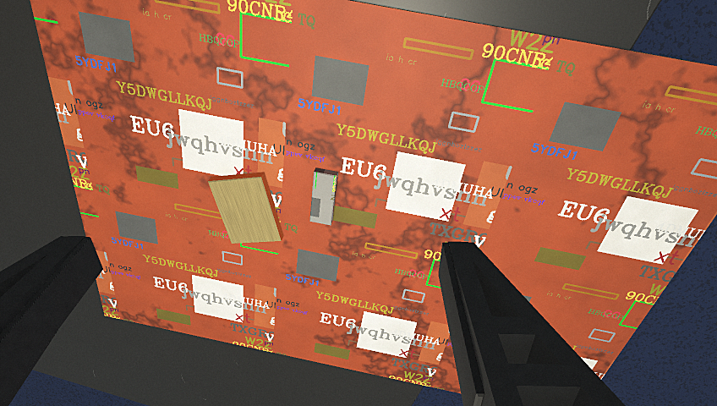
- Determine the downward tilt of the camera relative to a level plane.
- About 57°
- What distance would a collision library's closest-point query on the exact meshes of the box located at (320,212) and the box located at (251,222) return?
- About 3.4 cm
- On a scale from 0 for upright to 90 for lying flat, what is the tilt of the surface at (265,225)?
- About 90°
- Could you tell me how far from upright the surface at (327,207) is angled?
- About 88°
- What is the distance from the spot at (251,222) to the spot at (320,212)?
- About 7.1 cm
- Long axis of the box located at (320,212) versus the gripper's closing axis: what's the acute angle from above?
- About 83°
